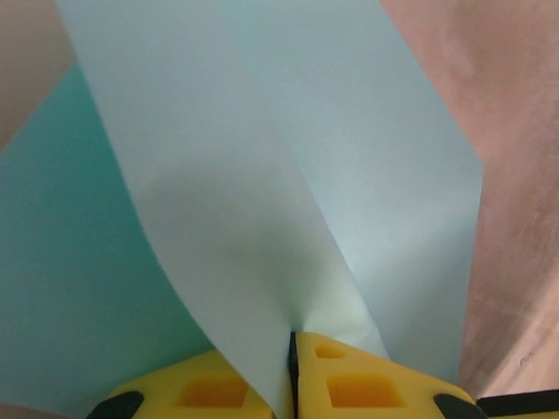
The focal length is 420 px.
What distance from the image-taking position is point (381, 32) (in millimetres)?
93

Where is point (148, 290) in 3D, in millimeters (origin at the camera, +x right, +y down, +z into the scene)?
(-22, 14, 71)

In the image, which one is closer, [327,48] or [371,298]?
[327,48]

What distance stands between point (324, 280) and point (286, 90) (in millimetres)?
43

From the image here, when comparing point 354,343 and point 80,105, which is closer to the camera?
point 80,105

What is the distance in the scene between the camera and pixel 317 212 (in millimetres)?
92

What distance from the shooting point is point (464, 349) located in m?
0.153

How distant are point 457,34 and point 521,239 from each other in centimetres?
9.2

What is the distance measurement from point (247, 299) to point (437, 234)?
0.068 meters

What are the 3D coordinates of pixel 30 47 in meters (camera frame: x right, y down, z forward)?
(-0.034, -0.022, 0.056)

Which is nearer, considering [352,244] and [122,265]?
[122,265]

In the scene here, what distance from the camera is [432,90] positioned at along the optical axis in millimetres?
108

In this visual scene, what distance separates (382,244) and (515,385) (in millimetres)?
137

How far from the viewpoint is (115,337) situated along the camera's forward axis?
2.76 inches

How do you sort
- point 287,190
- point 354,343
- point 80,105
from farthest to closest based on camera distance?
point 354,343 → point 287,190 → point 80,105

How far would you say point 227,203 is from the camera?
0.245ft

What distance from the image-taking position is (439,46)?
10.6 cm

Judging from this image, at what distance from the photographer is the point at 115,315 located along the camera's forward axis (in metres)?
0.069

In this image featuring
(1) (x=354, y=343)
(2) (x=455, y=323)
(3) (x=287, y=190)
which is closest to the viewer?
(3) (x=287, y=190)

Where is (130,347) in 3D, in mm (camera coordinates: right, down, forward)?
(-26, 24, 72)

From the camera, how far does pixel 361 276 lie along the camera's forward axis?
10.6 cm

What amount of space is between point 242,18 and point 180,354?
62 millimetres

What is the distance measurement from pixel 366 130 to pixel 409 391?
0.184 ft
